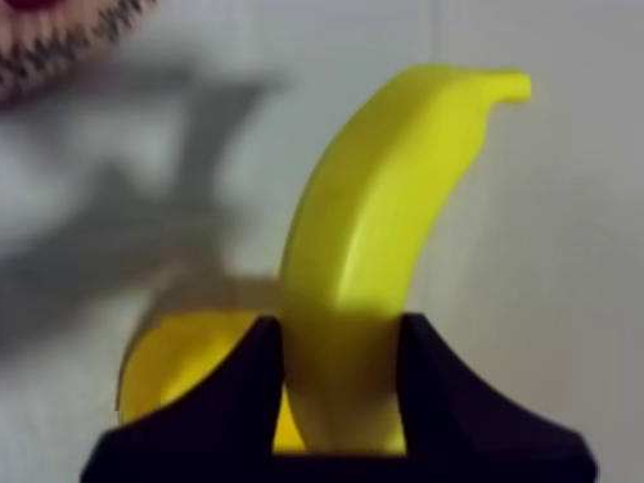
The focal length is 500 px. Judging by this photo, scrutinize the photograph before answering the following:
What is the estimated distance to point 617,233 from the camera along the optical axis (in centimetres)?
33.8

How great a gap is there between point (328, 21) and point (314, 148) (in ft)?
0.332

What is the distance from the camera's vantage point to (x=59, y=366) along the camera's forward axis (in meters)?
0.281

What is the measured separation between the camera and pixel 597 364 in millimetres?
360

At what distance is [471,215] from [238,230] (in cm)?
21.4

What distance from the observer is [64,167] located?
0.268 metres

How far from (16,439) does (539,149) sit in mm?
449

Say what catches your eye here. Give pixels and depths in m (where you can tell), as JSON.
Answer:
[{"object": "basket", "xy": [171, 374], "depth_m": 0.222}, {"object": "banana", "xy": [365, 244]}]

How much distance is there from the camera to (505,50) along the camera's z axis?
38.9 cm

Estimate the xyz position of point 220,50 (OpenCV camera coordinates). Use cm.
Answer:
(-6.9, -12.7, 31.3)

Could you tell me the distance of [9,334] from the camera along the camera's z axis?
0.259 m

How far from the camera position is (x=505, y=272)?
419 millimetres

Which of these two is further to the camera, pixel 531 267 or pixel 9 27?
pixel 531 267

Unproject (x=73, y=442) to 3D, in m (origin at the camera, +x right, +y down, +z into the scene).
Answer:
(-0.171, 0.135, 0.290)

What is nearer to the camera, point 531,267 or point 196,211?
point 196,211

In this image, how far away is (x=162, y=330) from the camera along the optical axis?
0.926ft

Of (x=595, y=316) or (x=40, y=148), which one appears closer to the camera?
(x=40, y=148)

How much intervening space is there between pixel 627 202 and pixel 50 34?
1.341 ft
